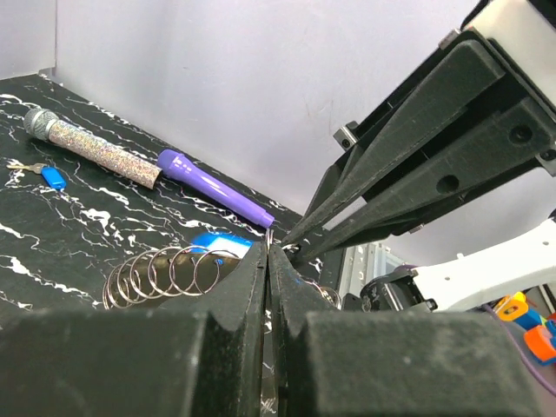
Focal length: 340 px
### Going by the picture, should the glittery tube be shifted right or left to make it less off-centre?
Right.

### If the robot turned its wrist camera as little as possible so that the glittery tube just slipped out of view, would it turn right or left?
Right.

